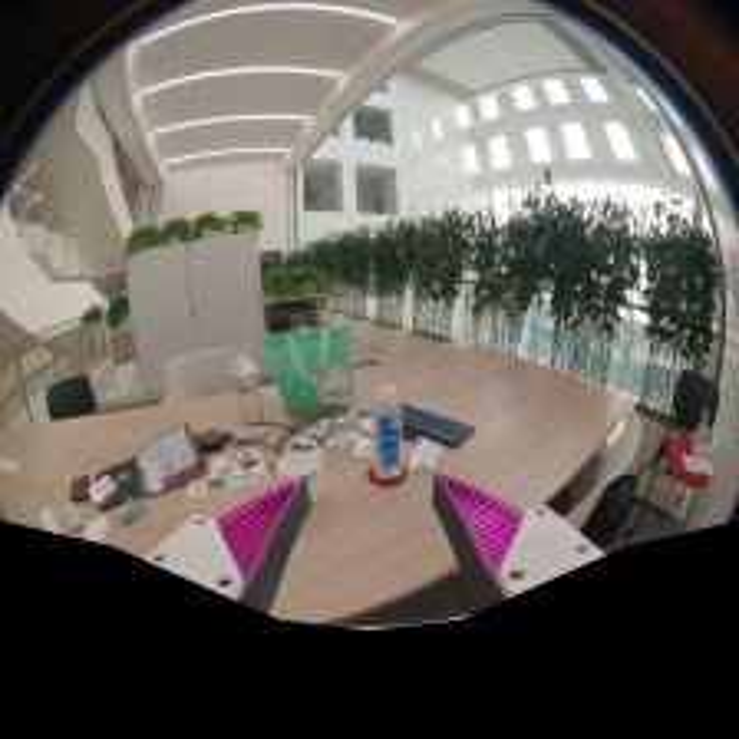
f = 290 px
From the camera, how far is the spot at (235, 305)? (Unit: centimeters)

267.4 cm

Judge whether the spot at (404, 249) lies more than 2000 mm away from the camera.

yes

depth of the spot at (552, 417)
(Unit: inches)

31.3 in

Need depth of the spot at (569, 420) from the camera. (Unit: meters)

0.761 m

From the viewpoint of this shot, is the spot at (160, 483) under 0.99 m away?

yes

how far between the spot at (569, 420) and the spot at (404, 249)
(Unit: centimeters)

323.5 cm

